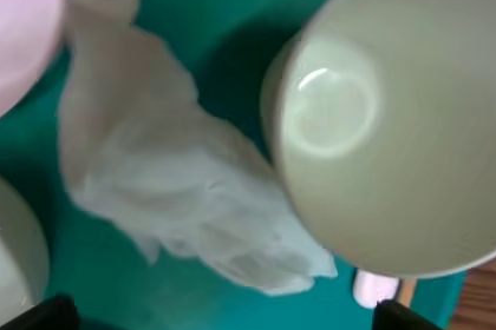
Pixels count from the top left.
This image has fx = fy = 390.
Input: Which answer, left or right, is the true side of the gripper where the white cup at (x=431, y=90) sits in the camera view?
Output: right
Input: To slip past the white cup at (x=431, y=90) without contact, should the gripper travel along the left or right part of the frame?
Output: left
